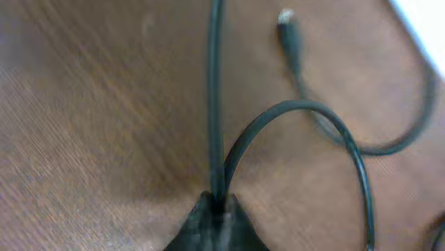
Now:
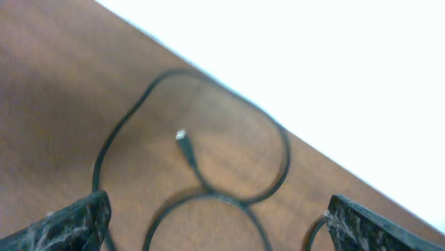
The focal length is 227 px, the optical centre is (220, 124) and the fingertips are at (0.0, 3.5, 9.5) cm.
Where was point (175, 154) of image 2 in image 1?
[271, 44]
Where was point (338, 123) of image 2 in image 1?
out of view
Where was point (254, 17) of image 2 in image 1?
out of view
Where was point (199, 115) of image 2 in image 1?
out of view
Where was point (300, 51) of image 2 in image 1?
out of view
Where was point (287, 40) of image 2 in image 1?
out of view
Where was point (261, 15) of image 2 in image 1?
out of view
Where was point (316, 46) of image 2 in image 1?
out of view
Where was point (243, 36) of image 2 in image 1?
out of view
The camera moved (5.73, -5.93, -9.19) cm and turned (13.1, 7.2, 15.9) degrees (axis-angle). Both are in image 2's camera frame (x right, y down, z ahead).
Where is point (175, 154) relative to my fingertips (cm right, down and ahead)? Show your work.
Match in image 1: (271, 44)
Lens distortion: small
Corrected for the turn = (271, 44) rotated by (-13.1, -7.2, -15.9) degrees = (225, 93)
Parallax in y = 93 − 154 = -61 px
Pixels from centre = 93 − 124 = -31 px
Depth = (focal length × move down − pixels from centre × move ahead) / parallax = (227 × (-5.93) − (-31) × (-9.19)) / (-61) = (-1346.11 − 284.89) / (-61) = -1631 / (-61) = 26.7 cm
Right of the camera = (x − centre x) × depth / focal length = (175 − 220) × 26.7 / 227 = -5.3 cm
Down from the camera = (y − centre y) × depth / focal length = (154 − 124) × 26.7 / 227 = 3.5 cm
From the fingertips = (right, down, depth) − fingertips = (-5.3, 3.5, 26.7) − (0.0, 3.5, 9.5) = (-5.3, 0.0, 17.2) cm
Between the fingers? no
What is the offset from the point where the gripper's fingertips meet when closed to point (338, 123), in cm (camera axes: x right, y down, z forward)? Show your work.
Match in image 1: out of view, so can't triangulate
Estimated depth ≈ 29.7 cm
Right of the camera ≈ 15.6 cm
Down from the camera ≈ -0.1 cm
From the fingertips = (right, down, depth) − fingertips = (15.6, -0.1, 29.7) − (0.0, 3.5, 9.5) = (15.6, -3.6, 20.2) cm
Between the fingers? no
